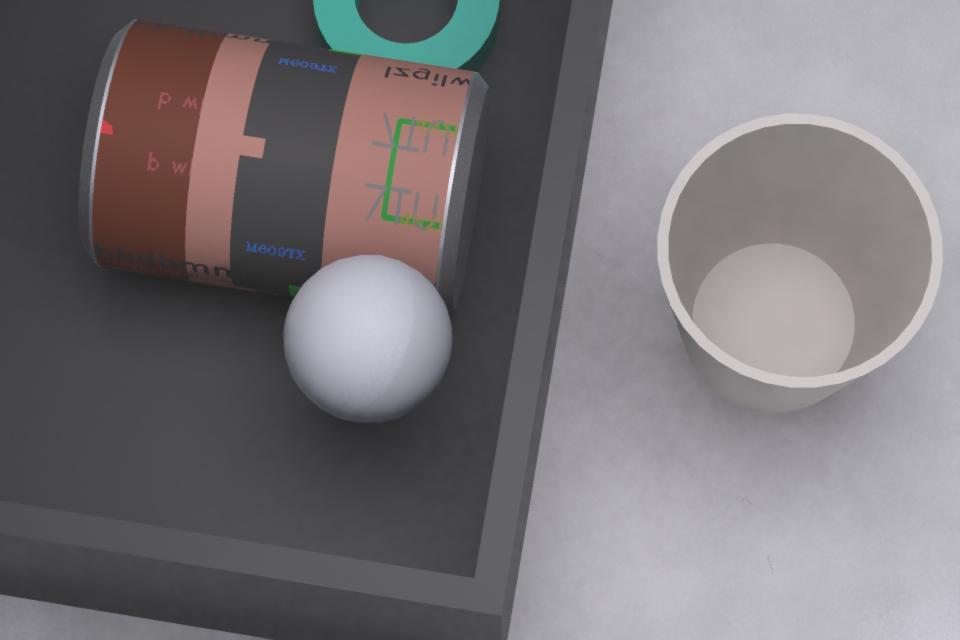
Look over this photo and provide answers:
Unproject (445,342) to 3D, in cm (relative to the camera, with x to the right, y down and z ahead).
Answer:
(-1.0, 0.6, 79.8)

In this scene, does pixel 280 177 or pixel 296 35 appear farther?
pixel 296 35

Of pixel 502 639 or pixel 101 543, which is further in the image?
pixel 502 639

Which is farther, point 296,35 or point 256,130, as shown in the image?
point 296,35

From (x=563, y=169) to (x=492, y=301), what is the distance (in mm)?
119

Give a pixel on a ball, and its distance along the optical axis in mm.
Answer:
(368,339), 784 mm

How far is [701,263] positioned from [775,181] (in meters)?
0.039

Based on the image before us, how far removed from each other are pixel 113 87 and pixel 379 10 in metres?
0.115

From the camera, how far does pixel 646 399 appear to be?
2.863ft

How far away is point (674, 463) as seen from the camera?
0.868 meters

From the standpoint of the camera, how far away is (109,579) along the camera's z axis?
2.592ft

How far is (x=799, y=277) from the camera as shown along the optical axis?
87.8 centimetres

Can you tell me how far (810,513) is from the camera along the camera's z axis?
0.863m

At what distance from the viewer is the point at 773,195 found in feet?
2.786

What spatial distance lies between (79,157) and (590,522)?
0.194 metres

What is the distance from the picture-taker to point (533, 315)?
29.74 inches

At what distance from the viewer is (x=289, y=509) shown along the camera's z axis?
0.862m

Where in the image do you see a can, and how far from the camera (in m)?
(277, 160), 0.813 m

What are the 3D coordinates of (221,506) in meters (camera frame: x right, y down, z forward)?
(-0.077, 0.056, 0.862)
